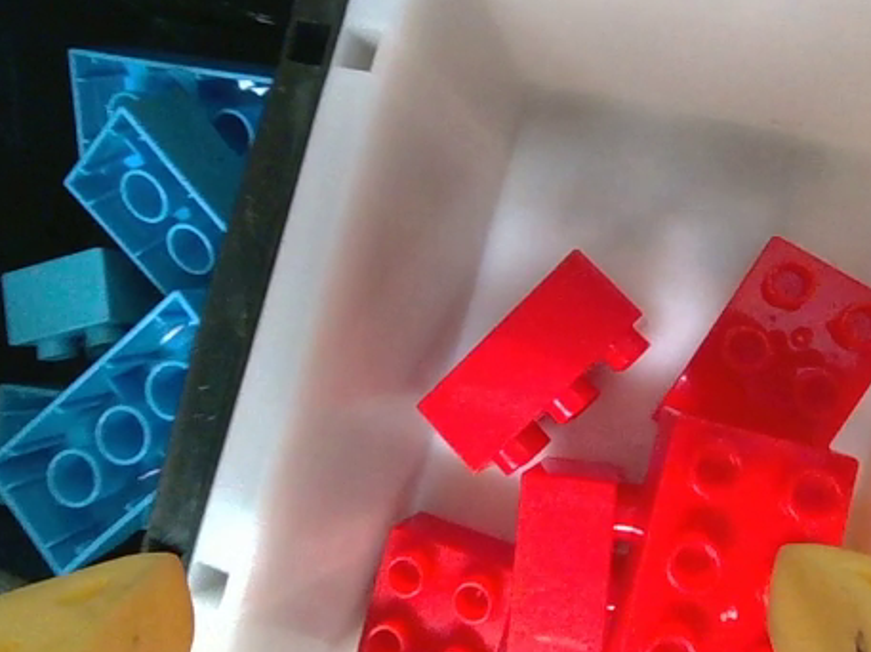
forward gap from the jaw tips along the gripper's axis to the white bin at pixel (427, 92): 0.065 m
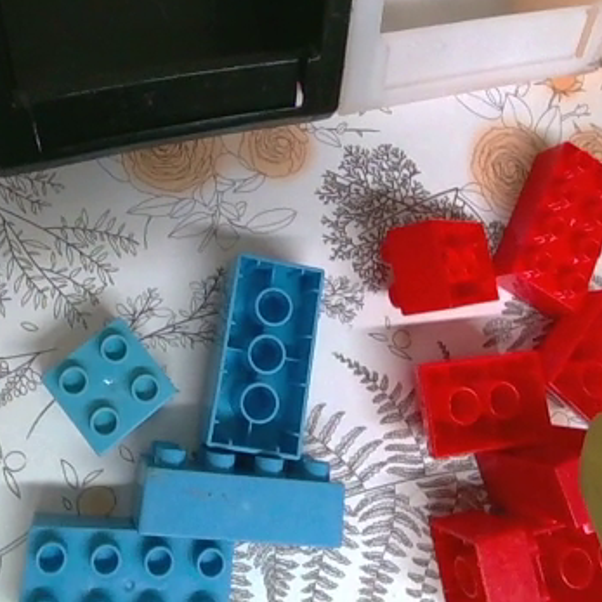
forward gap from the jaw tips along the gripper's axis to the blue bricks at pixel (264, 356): 0.116 m
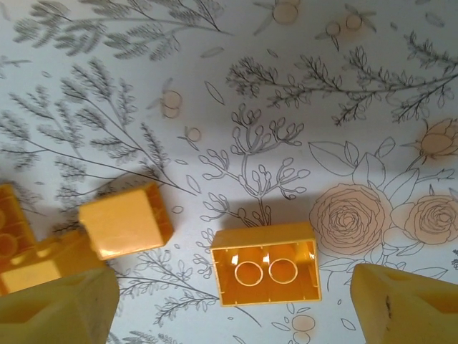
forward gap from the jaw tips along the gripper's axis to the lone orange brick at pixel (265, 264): 0.035 m
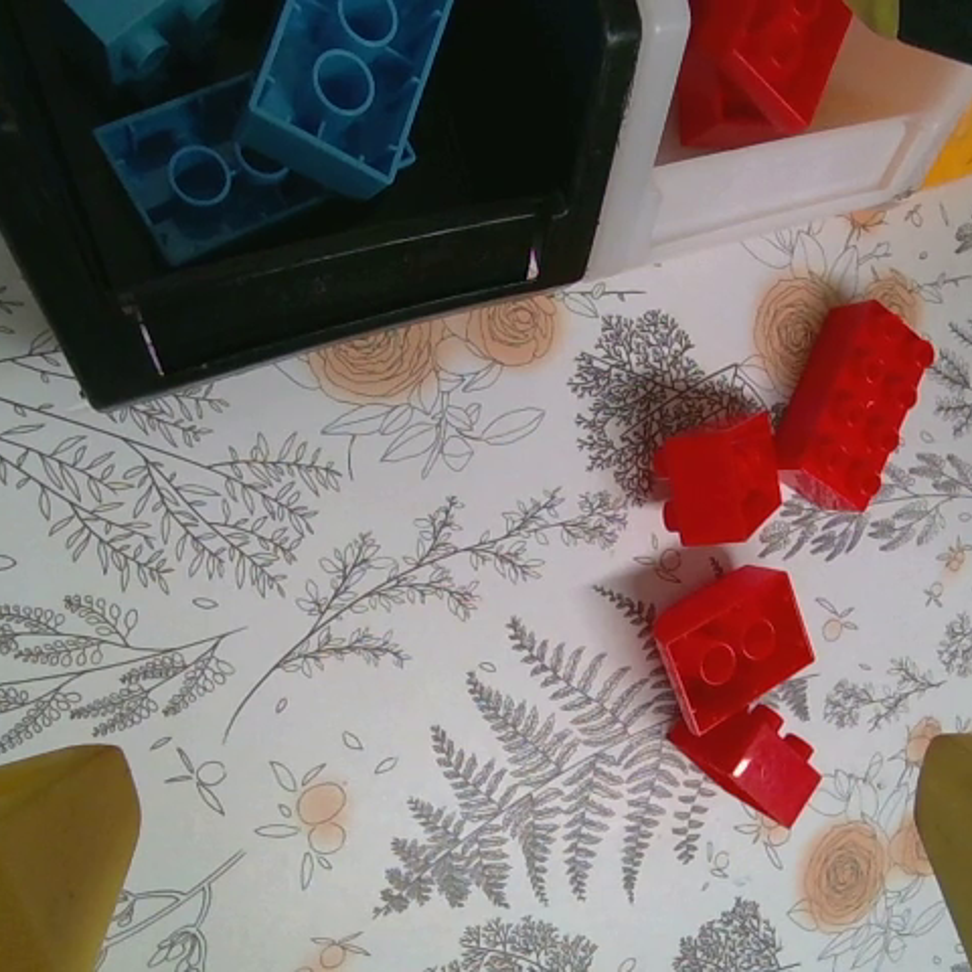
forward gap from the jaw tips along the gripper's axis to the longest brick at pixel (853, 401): 0.169 m
